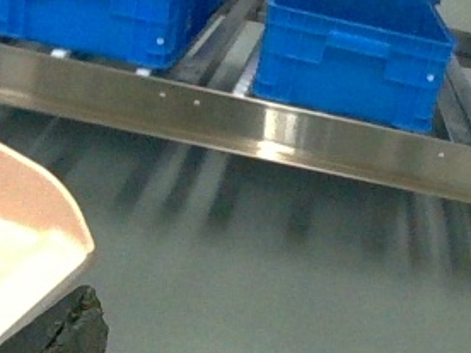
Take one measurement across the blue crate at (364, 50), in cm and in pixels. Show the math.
True size ≈ 30.5 cm
Edge pixels: (265, 29), (445, 68)
Apparent size = sqrt((445 - 265)^2 + (68 - 29)^2) = 184 px
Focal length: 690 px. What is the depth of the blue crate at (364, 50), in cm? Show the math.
Distance from the camera = focal length * true size / apparent size = 690 * 30.5 / 184 = 114.4 cm
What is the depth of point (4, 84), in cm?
111.5
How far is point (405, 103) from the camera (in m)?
1.18
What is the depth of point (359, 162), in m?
1.14
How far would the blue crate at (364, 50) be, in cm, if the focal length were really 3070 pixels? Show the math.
Distance from the camera = focal length * true size / apparent size = 3070 * 30.5 / 184 = 508.9 cm
